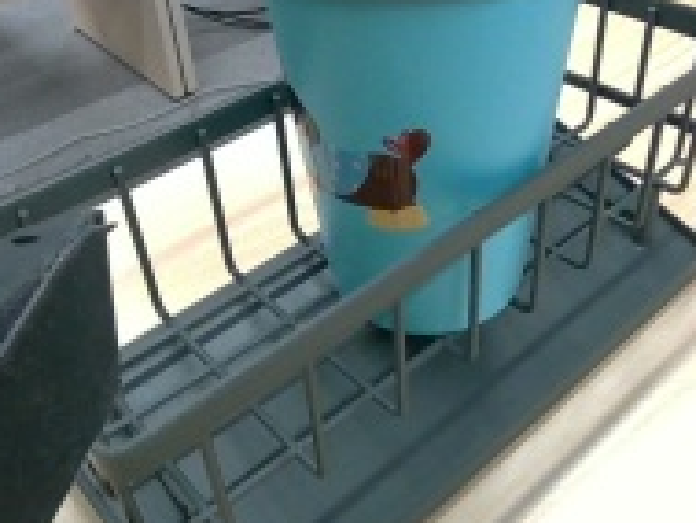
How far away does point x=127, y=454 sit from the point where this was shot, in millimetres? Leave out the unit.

146

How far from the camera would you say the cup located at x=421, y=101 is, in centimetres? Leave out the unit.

17.3

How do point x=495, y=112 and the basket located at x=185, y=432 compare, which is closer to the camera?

basket located at x=185, y=432

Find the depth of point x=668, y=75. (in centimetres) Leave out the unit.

43.9

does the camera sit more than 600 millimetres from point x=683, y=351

no

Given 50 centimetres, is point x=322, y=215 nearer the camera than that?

yes

